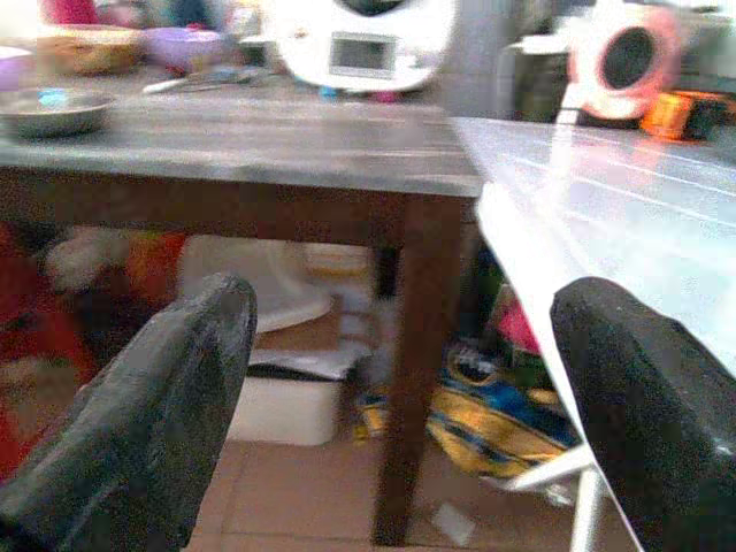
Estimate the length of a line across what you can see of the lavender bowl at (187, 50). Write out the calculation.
True span ≈ 14.4 cm
Edges: (147, 50), (224, 50)
Span in the image = 224 - 147 = 77 px
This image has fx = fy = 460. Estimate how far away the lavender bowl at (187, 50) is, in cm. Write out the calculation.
Distance from the camera = focal length · true span / span in the image = 460 · 14.4 / 77 = 86.0 cm
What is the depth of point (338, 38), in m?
0.781
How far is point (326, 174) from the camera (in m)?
0.445
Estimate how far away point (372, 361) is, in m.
0.968
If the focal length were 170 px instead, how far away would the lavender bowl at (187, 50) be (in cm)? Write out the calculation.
Distance from the camera = focal length · true span / span in the image = 170 · 14.4 / 77 = 31.8 cm
